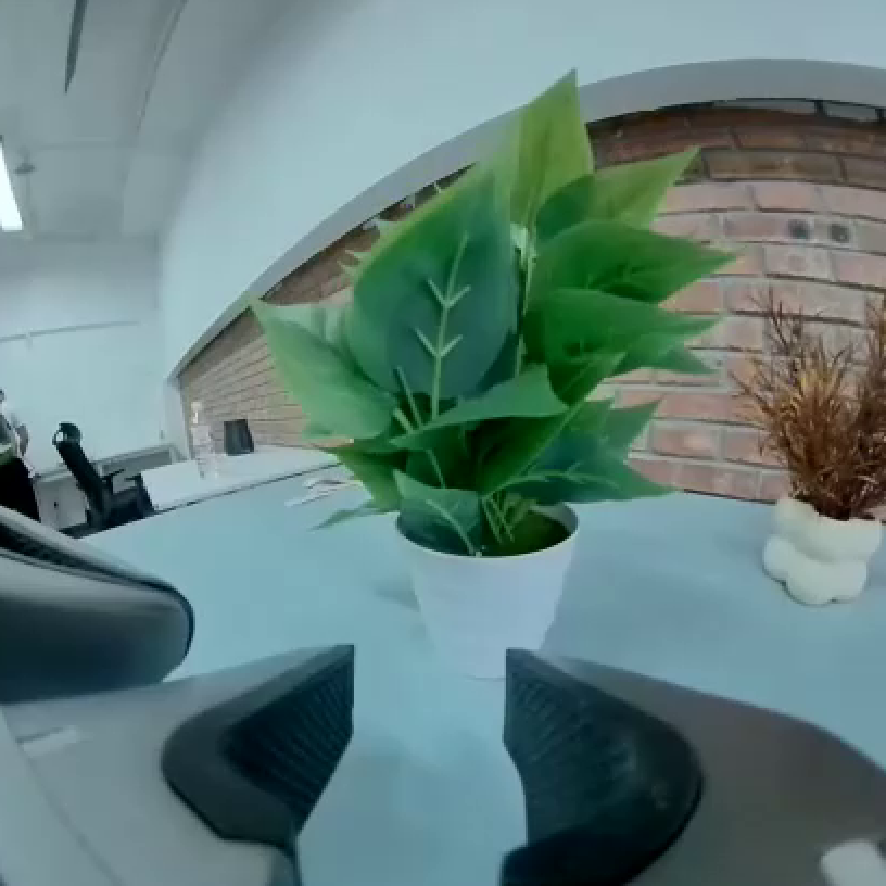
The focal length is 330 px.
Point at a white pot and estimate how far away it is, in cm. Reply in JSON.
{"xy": [483, 604], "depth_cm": 15.7}
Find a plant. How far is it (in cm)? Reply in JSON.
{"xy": [483, 281], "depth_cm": 9.9}
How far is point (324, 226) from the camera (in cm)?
70.1
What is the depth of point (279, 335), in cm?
11.2
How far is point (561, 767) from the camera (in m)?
0.063
